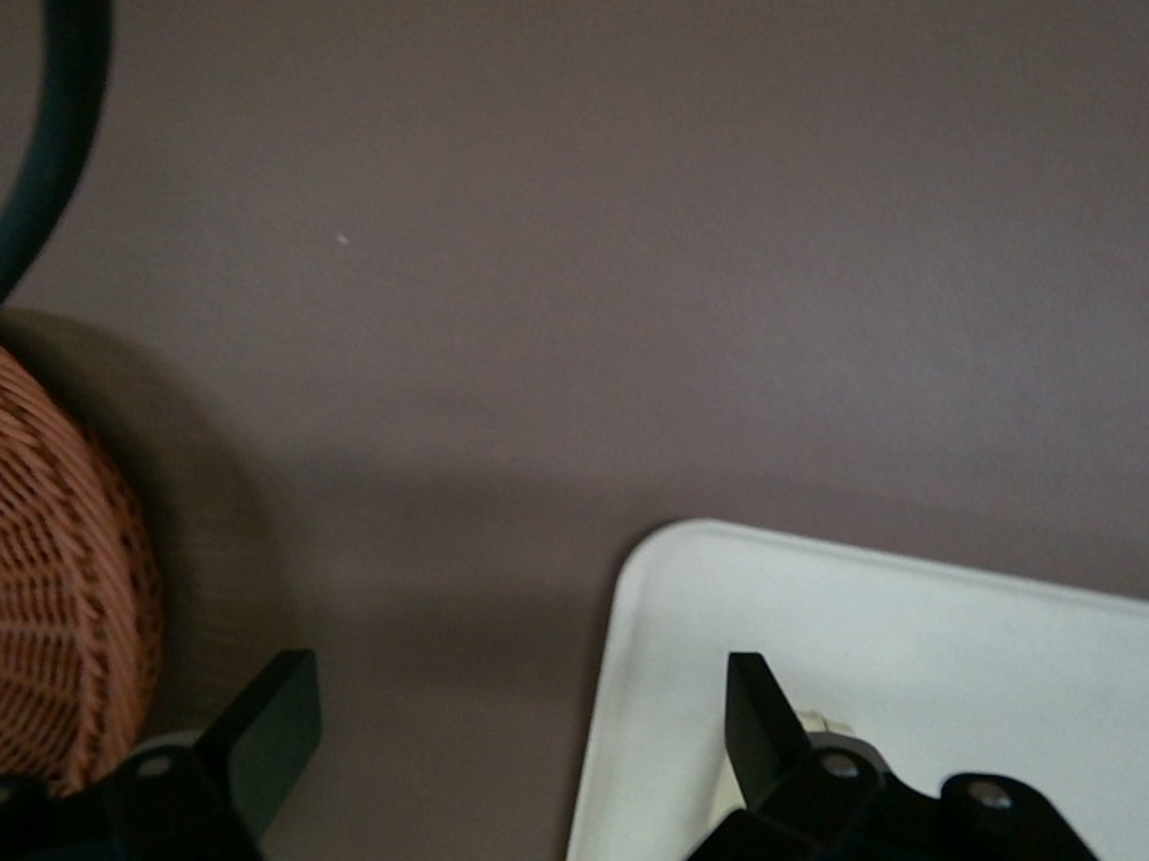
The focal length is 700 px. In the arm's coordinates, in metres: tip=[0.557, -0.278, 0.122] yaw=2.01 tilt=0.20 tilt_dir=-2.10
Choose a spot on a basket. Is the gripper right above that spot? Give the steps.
Basket: at (81, 619)
Where the gripper would land: (581, 567)
Gap right in the image ≈ -0.170 m
Gap up in the image ≈ -0.010 m
Image right, in the arm's axes = (cos(yaw), sin(yaw)) = (cos(2.01), sin(2.01)) = (-0.425, 0.905)
Image up, in the arm's axes = (-sin(yaw), cos(yaw)) = (-0.905, -0.425)
Move = gap right · image right + gap up · image up = -0.170 · (-0.425, 0.905) + (-0.010) · (-0.905, -0.425) = (0.081, -0.150) m
Goal = tip + move = (0.557, -0.278) + (0.081, -0.150) = (0.638, -0.428) m
Distance to move = √(0.081² + (-0.150)²) = 0.170 m
Lined up (within 0.02 m)? 0.170 ≥ 0.02, so no
